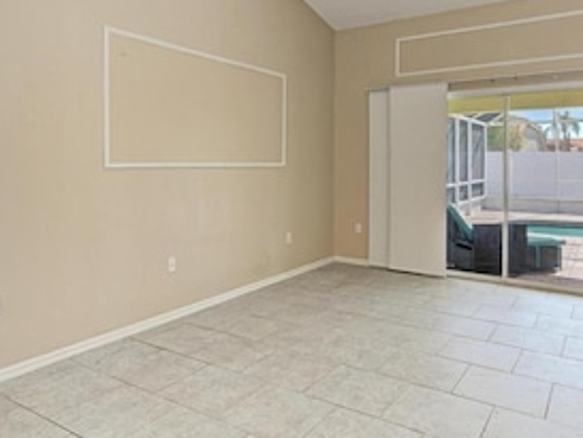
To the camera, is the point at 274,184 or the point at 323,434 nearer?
the point at 323,434

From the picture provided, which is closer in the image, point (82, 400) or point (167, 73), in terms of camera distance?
point (82, 400)

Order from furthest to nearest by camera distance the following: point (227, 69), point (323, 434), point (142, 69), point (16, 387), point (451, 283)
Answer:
1. point (451, 283)
2. point (227, 69)
3. point (142, 69)
4. point (16, 387)
5. point (323, 434)

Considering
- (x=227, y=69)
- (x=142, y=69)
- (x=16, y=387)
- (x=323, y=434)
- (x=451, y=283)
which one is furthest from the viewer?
(x=451, y=283)

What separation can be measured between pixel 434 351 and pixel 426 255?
2299 millimetres

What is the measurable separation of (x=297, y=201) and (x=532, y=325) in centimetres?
275

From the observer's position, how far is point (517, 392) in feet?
9.75

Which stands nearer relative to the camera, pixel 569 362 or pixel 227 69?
pixel 569 362

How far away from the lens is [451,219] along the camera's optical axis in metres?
5.70

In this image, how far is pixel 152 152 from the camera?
3966 mm

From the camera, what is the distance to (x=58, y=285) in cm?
342

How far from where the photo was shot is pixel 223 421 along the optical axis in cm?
268

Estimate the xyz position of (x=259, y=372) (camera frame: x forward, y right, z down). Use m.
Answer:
(3.26, -0.20, 0.94)

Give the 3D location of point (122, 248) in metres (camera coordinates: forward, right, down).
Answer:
(3.82, -1.30, 0.19)

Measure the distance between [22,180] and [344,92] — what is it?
13.6 feet

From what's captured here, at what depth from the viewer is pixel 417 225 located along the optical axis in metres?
5.79

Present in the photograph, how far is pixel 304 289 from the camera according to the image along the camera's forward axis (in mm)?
5202

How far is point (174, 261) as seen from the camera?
426 cm

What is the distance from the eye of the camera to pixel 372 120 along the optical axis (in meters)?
6.03

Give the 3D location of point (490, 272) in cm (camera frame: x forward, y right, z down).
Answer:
(549, 219, 54)

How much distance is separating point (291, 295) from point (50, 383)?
237 cm

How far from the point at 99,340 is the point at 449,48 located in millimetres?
4565

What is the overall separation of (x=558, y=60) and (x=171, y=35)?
148 inches
